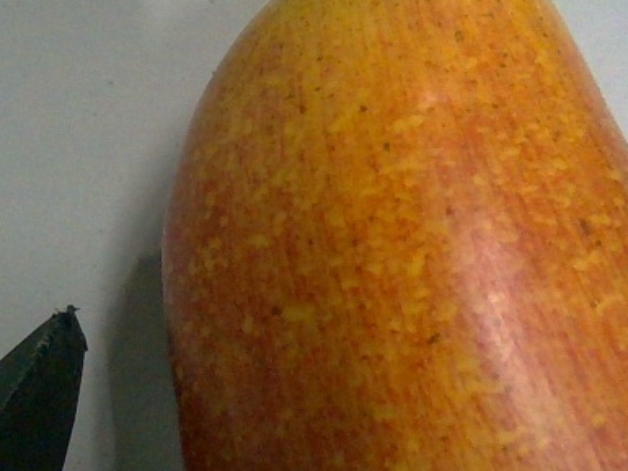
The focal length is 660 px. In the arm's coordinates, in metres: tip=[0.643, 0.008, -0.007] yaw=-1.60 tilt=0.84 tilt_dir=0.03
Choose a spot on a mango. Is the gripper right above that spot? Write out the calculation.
Mango: pixel (437, 277)
Where the gripper would land: (347, 338)
Error right in the image: about 0.008 m
Error up in the image: about 0.001 m
Image right, in the arm's axes = (cos(yaw), sin(yaw)) = (cos(-1.60), sin(-1.60)) = (-0.029, -1.000)
Image up, in the arm's axes = (-sin(yaw), cos(yaw)) = (1.000, -0.029)
Move = error right * image right + error up * image up = 0.008 * (-0.029, -1.000) + 0.001 * (1.000, -0.029) = (0.001, -0.008) m
New position = tip + move = (0.643, 0.008) + (0.001, -0.008) = (0.644, 0.000) m
Length of the move = sqrt(0.001^2 + (-0.008)^2) = 0.008 m
Lined up (within 0.02 m)? 0.008 < 0.02, so yes
